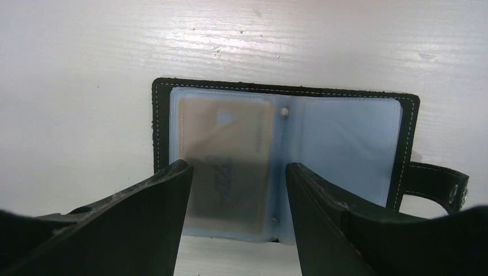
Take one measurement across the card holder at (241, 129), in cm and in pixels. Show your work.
Physical size ≈ 15.8 cm
Edges: (154, 156), (402, 172)
Size in the image = √((402 - 154)² + (172 - 156)²) = 249 px
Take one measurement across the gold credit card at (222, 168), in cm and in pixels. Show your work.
Physical size ≈ 8.4 cm
Edges: (220, 230), (226, 100)
Size in the image = √((226 - 220)² + (230 - 100)²) = 130 px
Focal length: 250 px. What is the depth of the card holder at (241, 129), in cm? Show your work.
Depth = focal length · physical size / size in the image = 250 · 15.8 / 249 = 15.9 cm
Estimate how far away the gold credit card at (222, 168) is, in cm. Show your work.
Depth = focal length · physical size / size in the image = 250 · 8.4 / 130 = 16.2 cm
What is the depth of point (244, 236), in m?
0.164
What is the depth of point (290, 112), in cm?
14.7
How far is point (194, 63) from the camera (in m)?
0.151
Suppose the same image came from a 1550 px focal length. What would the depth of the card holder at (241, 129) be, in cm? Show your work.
Depth = focal length · physical size / size in the image = 1550 · 15.8 / 249 = 98.4 cm
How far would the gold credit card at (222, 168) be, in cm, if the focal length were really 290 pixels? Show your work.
Depth = focal length · physical size / size in the image = 290 · 8.4 / 130 = 18.7 cm
